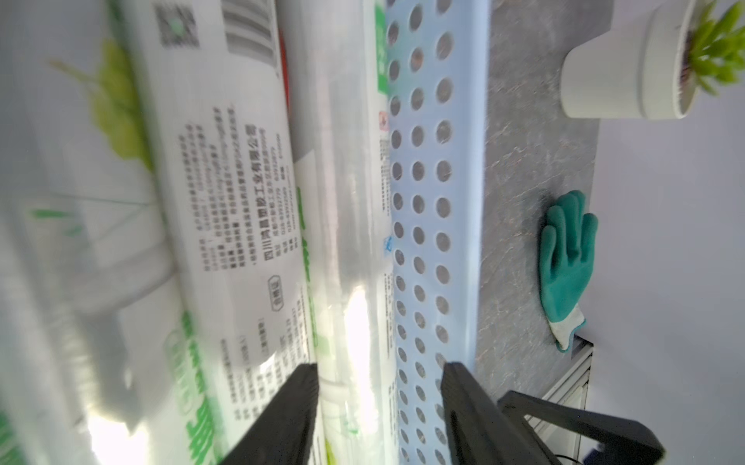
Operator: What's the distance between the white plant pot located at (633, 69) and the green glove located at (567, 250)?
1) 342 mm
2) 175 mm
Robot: 2) 175 mm
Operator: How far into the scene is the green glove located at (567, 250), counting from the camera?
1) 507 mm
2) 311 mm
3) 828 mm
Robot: 2) 311 mm
